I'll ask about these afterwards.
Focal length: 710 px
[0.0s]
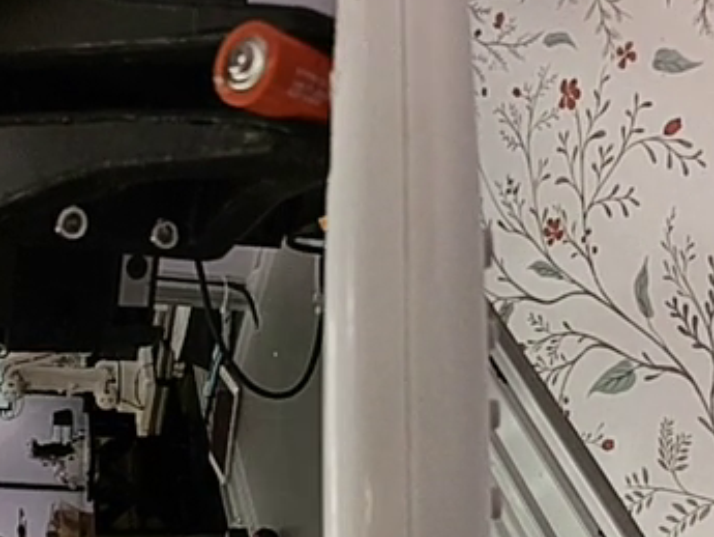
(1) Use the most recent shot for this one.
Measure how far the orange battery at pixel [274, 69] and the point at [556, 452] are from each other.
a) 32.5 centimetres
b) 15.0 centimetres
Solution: a
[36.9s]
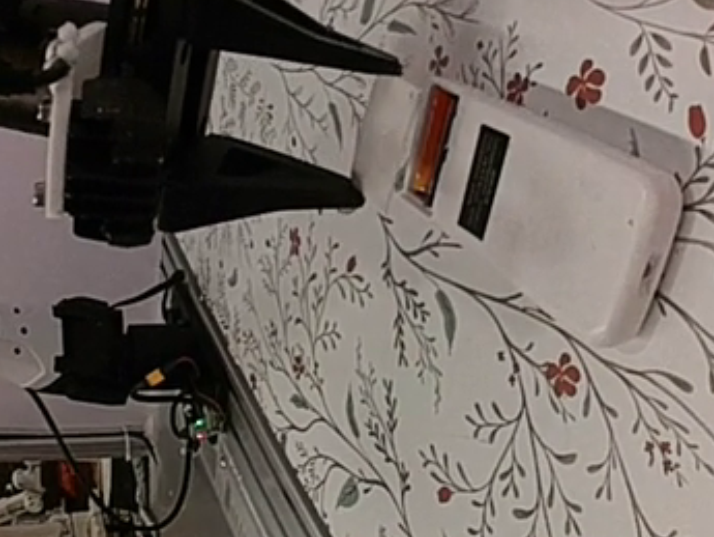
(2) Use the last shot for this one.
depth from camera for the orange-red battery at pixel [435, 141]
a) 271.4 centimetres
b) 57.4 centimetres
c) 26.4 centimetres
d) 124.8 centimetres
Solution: c
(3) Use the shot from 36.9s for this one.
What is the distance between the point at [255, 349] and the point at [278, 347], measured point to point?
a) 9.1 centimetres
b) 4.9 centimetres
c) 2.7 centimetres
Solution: b
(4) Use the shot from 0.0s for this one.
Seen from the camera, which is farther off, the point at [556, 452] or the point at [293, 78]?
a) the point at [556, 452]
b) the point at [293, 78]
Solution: a
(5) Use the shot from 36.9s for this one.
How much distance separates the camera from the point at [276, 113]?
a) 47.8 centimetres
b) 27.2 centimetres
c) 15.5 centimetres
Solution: a
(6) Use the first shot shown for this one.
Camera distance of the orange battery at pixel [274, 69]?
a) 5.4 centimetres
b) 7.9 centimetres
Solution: b
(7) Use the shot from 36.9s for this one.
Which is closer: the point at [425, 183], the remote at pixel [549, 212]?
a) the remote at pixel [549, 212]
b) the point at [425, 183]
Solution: a
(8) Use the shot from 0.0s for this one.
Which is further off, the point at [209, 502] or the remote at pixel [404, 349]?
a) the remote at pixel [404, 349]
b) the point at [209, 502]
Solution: b
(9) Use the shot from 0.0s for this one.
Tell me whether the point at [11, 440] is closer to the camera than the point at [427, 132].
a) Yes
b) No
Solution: b
